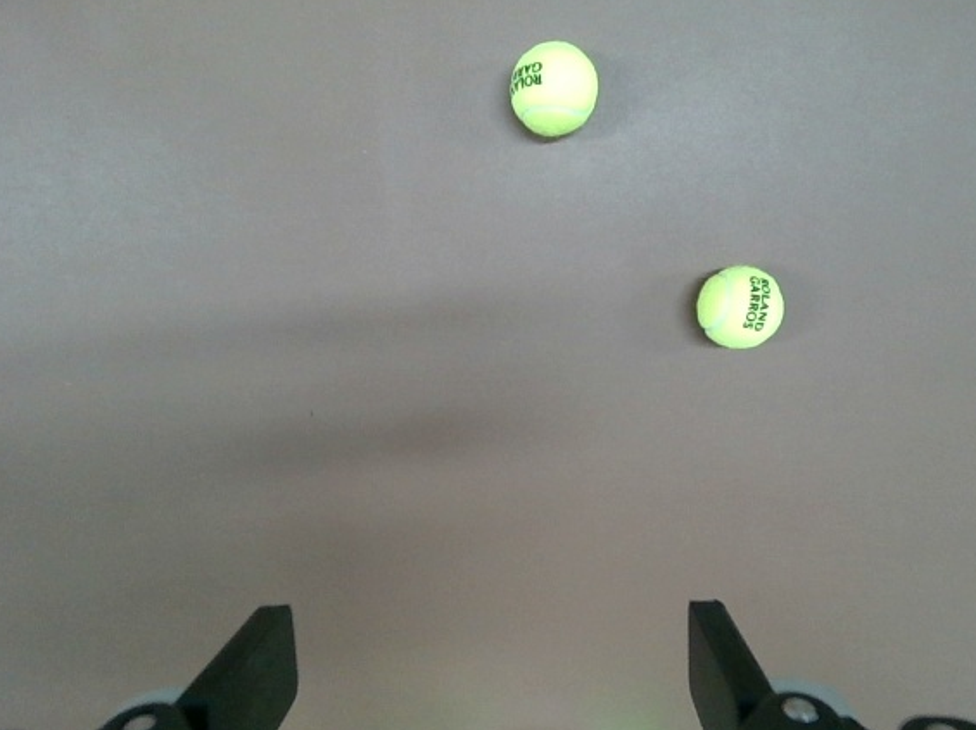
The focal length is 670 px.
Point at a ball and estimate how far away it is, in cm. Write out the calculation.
Position in the image: (553, 87)
Edge pixels: (510, 89), (596, 89)
Apparent size = 596 - 510 = 86 px
Real size ~ 6.5 cm
Depth = focal length * real size / apparent size = 670 * 6.5 / 86 = 50.6 cm
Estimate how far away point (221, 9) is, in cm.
53.2
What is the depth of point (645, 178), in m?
0.56
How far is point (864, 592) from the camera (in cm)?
65.8
